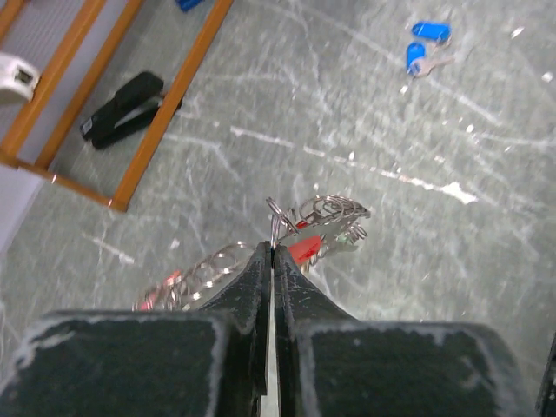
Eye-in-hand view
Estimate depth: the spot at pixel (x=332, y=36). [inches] ~19.1 in
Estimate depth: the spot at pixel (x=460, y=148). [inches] ~15.8 in
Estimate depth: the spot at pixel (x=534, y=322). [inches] ~13.3 in
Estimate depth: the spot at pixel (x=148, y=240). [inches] ~18.5 in
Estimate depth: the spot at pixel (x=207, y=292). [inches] ~17.1 in
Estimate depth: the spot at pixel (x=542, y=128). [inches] ~15.1 in
